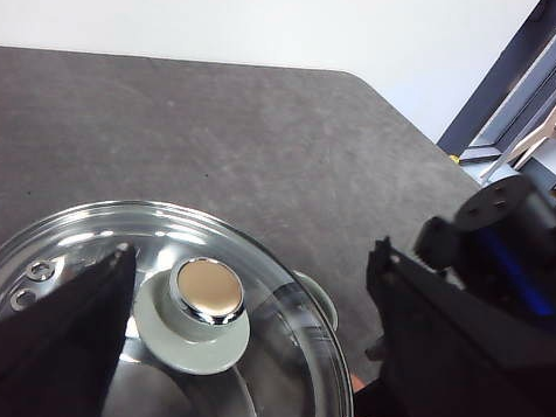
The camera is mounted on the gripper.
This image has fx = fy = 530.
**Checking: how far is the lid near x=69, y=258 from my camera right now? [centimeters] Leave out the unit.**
36.7

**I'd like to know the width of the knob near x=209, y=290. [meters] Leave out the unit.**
0.060

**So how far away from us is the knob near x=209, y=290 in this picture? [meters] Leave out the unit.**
0.292

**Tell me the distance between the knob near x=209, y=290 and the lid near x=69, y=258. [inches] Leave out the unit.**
5.0

